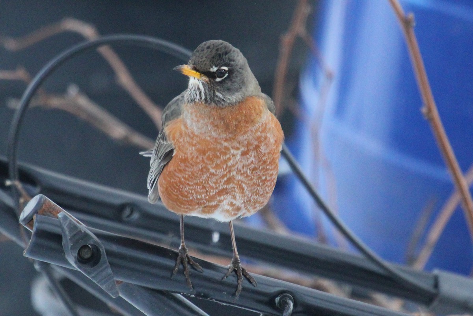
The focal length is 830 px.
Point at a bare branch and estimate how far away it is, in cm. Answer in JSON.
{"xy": [95, 116], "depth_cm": 80.3}
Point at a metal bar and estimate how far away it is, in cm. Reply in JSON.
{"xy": [202, 231], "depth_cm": 59.5}
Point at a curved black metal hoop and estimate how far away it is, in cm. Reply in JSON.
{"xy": [179, 54], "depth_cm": 57.1}
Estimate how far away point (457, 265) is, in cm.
83.1
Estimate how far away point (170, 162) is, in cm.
54.7
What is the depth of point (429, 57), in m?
0.742
